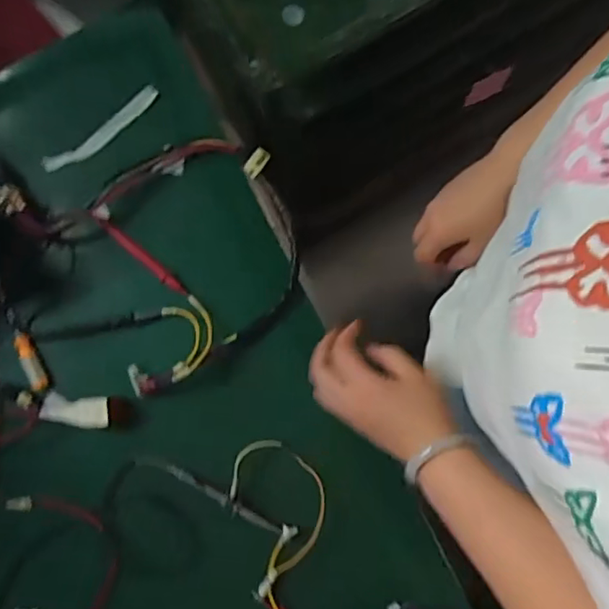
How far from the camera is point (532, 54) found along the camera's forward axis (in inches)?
35.51

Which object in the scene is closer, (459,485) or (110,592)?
(459,485)

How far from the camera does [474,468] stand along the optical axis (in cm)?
42.4

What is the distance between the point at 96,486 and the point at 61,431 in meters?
0.066

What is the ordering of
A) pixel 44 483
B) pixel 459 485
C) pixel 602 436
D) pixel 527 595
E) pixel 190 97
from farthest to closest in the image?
pixel 190 97 → pixel 44 483 → pixel 459 485 → pixel 527 595 → pixel 602 436

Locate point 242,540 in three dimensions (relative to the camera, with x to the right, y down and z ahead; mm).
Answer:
(-62, 238, 580)

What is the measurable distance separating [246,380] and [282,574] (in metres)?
0.190

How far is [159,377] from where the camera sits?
557 millimetres

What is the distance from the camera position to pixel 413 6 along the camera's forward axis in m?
0.572

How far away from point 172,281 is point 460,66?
51.6cm

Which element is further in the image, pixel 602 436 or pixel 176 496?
pixel 176 496

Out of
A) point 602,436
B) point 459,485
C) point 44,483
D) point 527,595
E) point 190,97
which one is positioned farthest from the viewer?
point 190,97

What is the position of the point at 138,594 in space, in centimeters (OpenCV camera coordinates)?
(-16.7, 29.2, 57.8)

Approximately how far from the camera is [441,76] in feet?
2.612

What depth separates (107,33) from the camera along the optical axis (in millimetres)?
594

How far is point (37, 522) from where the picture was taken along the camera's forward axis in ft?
1.859

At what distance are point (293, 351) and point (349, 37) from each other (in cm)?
31.2

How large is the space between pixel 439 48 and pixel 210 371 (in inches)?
18.81

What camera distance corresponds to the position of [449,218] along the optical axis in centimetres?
54.0

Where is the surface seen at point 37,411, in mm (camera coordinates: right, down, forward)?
(-263, 105, 564)

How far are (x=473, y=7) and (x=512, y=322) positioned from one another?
19.43 inches

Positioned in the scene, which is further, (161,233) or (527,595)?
(161,233)

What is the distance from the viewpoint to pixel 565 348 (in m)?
0.244
